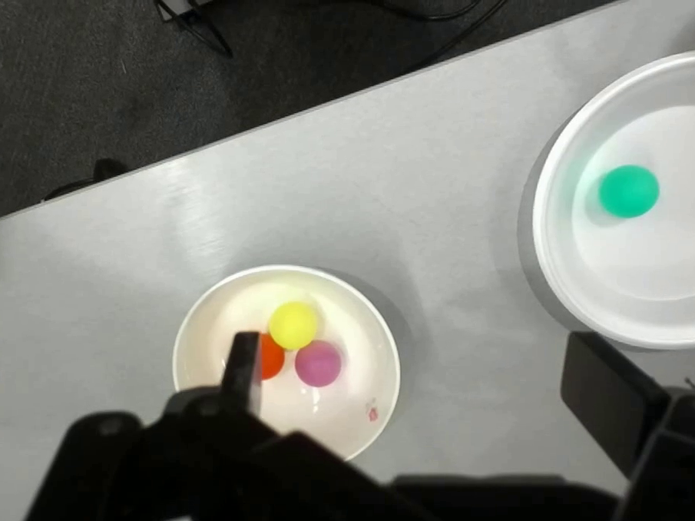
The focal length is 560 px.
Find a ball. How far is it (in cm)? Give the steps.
Location: (318, 364)
Edges: (298, 377), (340, 351)
Size in pixels = √((340 - 298)² + (377 - 351)²) = 49 px
Actual size ≈ 4.0 cm
Depth = focal length × actual size / size in pixels = 560 × 4.0 / 49 = 45.7 cm
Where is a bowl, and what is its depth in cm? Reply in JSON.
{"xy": [356, 423], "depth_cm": 45.9}
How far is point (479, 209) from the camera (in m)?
0.46
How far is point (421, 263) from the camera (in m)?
0.47
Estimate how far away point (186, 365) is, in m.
0.45
